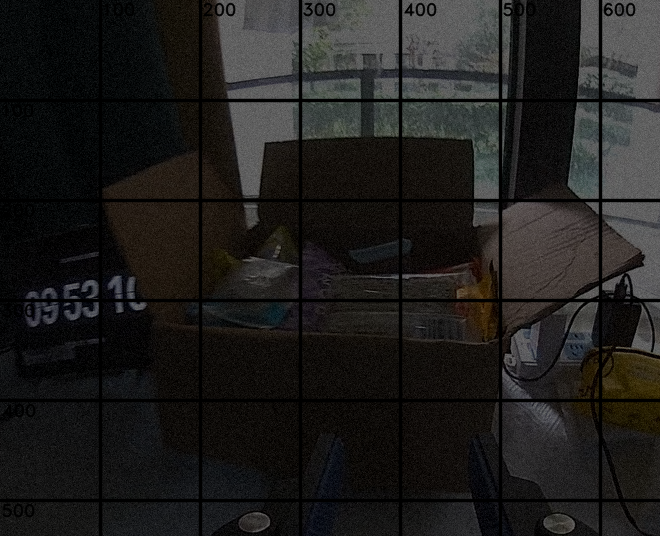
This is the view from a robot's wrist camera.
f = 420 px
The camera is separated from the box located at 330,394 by 278 mm.
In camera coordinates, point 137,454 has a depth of 350 mm.
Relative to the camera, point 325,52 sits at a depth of 1724 mm.
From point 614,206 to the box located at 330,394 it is 2059 mm.
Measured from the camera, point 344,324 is 327 mm away.
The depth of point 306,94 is 1838 mm.
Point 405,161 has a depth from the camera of 491 mm.
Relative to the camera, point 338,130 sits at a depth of 1887 mm.
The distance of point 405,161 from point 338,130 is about 1489 mm.
